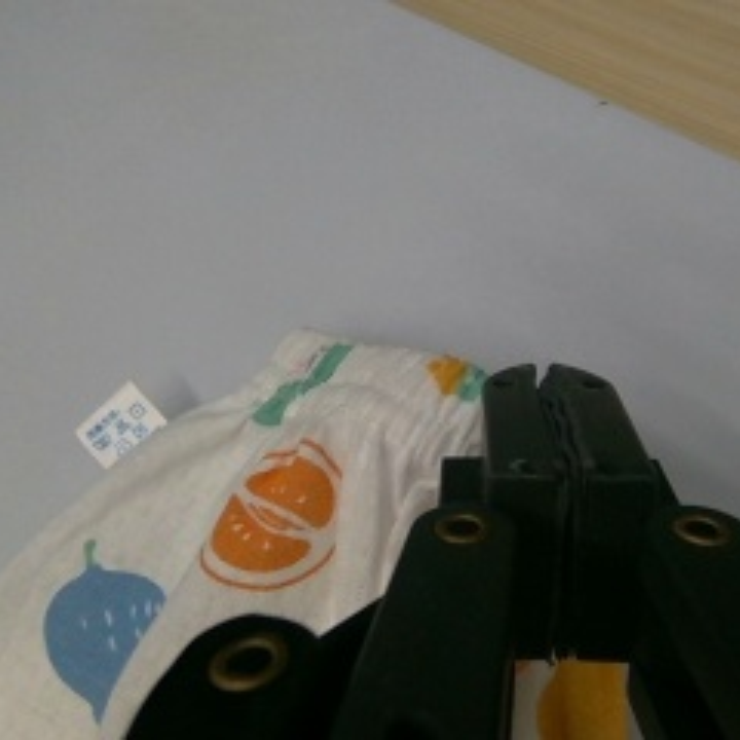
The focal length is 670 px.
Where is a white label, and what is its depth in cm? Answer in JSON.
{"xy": [118, 423], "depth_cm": 18.8}
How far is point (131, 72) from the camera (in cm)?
28.9
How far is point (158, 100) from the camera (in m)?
0.274
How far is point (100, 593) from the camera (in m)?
0.144
